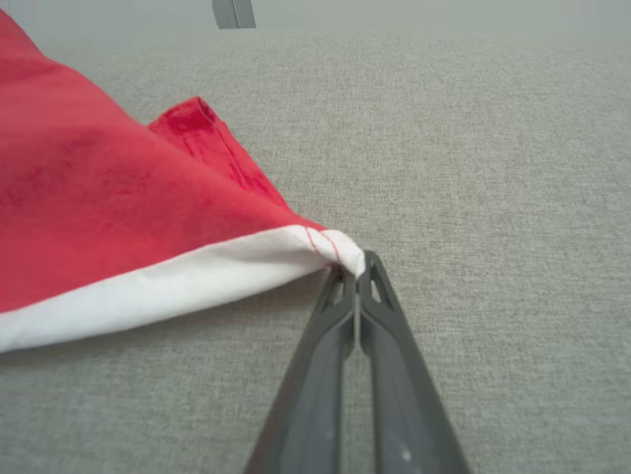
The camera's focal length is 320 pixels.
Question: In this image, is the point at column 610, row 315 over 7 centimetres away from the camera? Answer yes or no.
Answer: Yes

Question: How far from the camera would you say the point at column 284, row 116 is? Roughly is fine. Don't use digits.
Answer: Twenty centimetres

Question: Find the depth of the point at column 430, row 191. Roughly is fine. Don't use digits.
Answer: Fifteen centimetres

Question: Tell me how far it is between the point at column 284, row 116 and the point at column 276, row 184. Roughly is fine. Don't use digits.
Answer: Six centimetres

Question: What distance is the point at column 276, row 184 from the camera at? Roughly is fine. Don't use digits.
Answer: Sixteen centimetres

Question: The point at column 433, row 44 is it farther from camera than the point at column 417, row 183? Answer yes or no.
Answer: Yes

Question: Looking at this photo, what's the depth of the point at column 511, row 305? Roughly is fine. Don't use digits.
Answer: Twelve centimetres

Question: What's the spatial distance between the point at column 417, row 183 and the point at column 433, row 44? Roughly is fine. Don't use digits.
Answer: Eighteen centimetres

